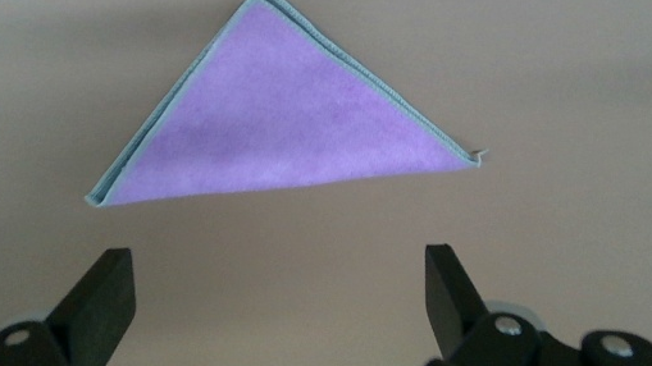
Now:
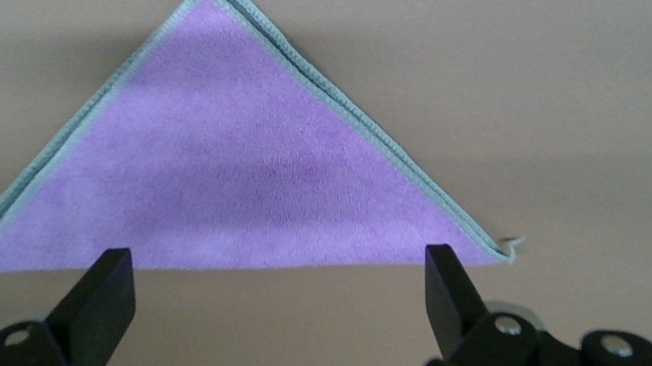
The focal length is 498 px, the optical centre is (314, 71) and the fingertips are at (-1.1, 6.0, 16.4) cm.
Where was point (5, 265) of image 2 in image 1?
[131, 197]
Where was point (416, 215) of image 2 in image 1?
[412, 140]
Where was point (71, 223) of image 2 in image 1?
[173, 165]
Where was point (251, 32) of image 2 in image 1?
[289, 23]
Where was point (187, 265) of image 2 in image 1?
[256, 187]
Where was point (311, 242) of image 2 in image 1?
[341, 164]
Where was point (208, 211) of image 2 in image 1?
[268, 149]
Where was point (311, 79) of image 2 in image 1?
[333, 52]
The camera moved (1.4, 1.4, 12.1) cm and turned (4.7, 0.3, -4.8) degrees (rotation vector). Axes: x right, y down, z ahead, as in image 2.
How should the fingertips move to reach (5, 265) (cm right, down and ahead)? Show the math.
Match in image 1: (131, 197)
Lens distortion: small
Without the rotation = (131, 197) rotated by (-4.7, -0.3, 4.8) degrees = (112, 225)
Parallax in x = 112 − 5 = 107 px
Pixels from centre = 112 − 314 = -202 px
Depth = (focal length × move right − pixels from centre × move ahead) / parallax = (498 × 1.4 − (-202) × 12.1) / 107 = (697.2 − (-2444.2)) / 107 = 3141.4 / 107 = 29.4 cm
Right of the camera ≈ -18.5 cm
Down from the camera ≈ 11.6 cm
Offset = (right, down, depth) − fingertips = (-18.5, 11.6, 29.4) − (-1.1, 6.0, 16.4) = (-17.4, 5.6, 13.0) cm
Between the fingers? no
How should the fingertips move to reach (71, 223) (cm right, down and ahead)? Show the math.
Match in image 1: (173, 165)
Lens distortion: small
Without the rotation = (173, 165) rotated by (-4.7, -0.3, 4.8) degrees = (158, 196)
Parallax in x = 158 − 71 = 87 px
Pixels from centre = 158 − 314 = -156 px
Depth = (focal length × move right − pixels from centre × move ahead) / parallax = (498 × 1.4 − (-156) × 12.1) / 87 = (697.2 − (-1887.6)) / 87 = 2584.8 / 87 = 29.7 cm
Right of the camera ≈ -14.7 cm
Down from the camera ≈ 9.2 cm
Offset = (right, down, depth) − fingertips = (-14.7, 9.2, 29.7) − (-1.1, 6.0, 16.4) = (-13.6, 3.2, 13.3) cm
Between the fingers? no
